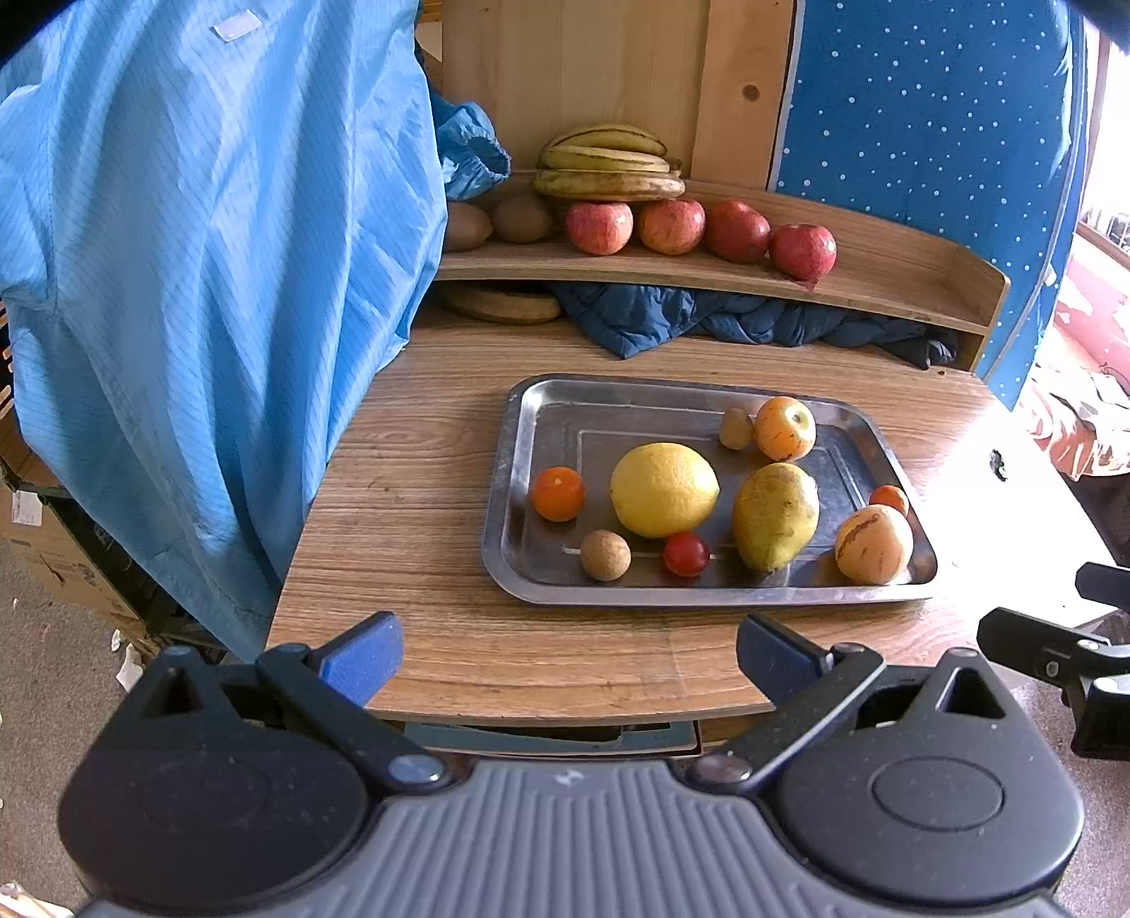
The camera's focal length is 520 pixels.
Which is nearer in depth, the metal tray at (578, 422) or the round tan fruit at (873, 540)?
A. the metal tray B. the round tan fruit
B
What is the Euclidean distance between the round tan fruit at (873, 540) and the metal tray at (578, 422)?
A. 22.7 cm B. 5.9 cm C. 11.5 cm D. 3.0 cm
A
depth from camera for the cherry tomato at (684, 553)
A. 30.0 cm B. 21.2 cm
A
Across, is the cherry tomato at (684, 553) bigger than 5 cm?
A. Yes B. No
B
From this photo, how wide is the lemon at (664, 489)?
A. 12.5 cm B. 6.4 cm C. 1.7 cm D. 3.3 cm
B
